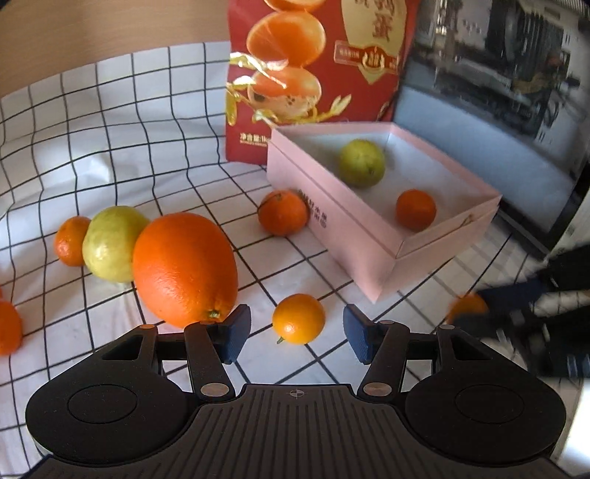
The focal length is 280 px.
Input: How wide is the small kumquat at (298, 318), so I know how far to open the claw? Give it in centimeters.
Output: approximately 3.3 cm
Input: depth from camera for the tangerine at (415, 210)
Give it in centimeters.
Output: approximately 26.5 cm
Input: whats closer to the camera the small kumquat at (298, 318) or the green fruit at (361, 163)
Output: the small kumquat
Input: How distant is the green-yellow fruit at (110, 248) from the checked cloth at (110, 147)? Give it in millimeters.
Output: approximately 151 mm
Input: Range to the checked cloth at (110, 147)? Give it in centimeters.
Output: approximately 23.7 cm
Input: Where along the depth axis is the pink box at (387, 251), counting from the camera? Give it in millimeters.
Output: approximately 181 mm
